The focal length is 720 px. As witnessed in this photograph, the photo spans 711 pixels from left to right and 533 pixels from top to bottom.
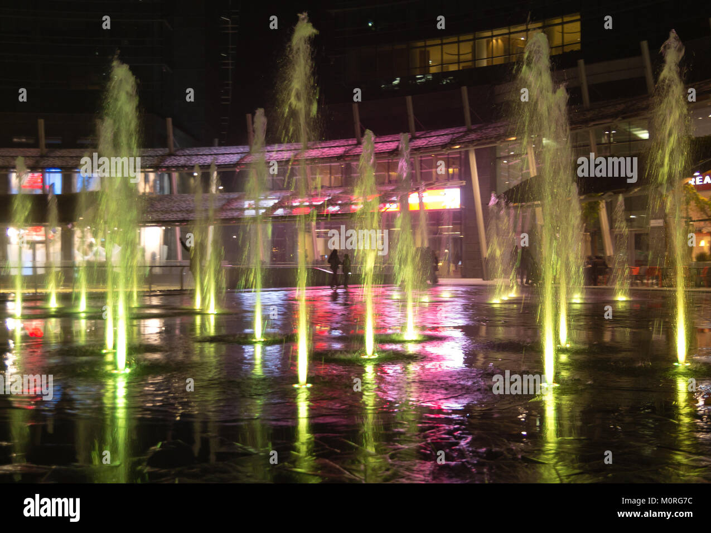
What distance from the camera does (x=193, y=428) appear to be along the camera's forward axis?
18.4 feet

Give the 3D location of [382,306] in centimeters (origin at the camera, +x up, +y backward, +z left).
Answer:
(-106, -1928, -71)

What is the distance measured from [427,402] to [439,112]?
3749 cm

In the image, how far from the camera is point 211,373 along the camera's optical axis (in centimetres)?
833

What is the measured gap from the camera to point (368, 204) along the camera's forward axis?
1909cm

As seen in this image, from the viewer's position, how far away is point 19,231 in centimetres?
3053

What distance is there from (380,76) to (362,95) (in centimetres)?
192

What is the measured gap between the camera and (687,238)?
3210 centimetres

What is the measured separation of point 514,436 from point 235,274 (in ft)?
86.5

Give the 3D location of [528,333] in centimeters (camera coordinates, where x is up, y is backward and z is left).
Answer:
(-117, -1257, -301)

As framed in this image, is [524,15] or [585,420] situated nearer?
[585,420]

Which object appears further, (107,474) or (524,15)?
(524,15)

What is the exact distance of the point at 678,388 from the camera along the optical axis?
7.21 m

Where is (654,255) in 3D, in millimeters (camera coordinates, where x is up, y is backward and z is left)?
(528, -33390, -13802)

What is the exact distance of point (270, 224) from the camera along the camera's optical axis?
41.9 metres

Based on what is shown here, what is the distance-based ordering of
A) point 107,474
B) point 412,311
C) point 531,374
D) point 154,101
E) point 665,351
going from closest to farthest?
1. point 107,474
2. point 531,374
3. point 665,351
4. point 412,311
5. point 154,101

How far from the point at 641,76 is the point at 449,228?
12513 mm

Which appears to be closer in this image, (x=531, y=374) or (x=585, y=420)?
(x=585, y=420)

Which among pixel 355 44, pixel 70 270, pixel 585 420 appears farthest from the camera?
pixel 355 44

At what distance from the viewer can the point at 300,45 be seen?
12839 mm

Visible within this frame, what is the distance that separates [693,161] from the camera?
21496 mm

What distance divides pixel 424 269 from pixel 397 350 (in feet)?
73.8

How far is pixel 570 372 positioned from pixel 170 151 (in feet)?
126
